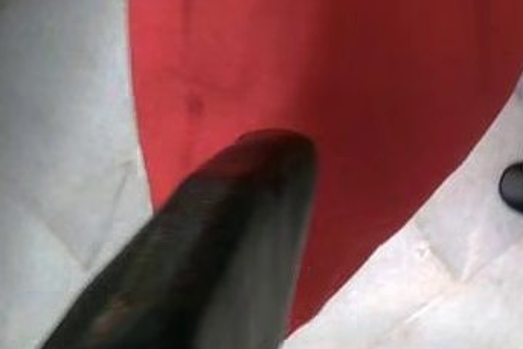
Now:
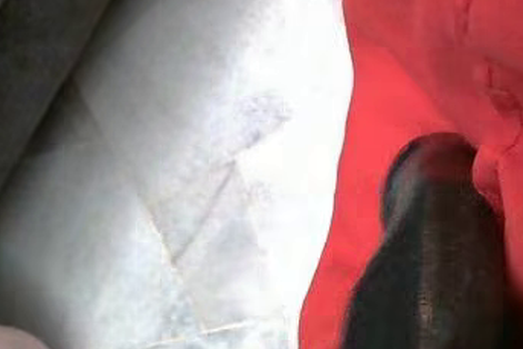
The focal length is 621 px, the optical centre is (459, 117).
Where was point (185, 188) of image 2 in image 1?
[82, 196]
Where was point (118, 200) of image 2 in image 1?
[7, 220]
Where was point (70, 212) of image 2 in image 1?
out of view
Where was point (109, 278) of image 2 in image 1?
[16, 299]
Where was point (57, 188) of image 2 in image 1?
out of view
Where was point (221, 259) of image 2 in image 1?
hidden
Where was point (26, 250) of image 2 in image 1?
out of view
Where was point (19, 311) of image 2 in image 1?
out of view
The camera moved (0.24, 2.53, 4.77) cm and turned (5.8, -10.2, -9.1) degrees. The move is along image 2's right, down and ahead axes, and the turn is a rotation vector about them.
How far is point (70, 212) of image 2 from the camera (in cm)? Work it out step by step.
Match in image 1: out of view, so can't triangulate
Depth ≈ 86.8 cm
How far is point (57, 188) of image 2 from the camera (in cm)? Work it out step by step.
Match in image 1: out of view, so can't triangulate
Depth ≈ 87.8 cm
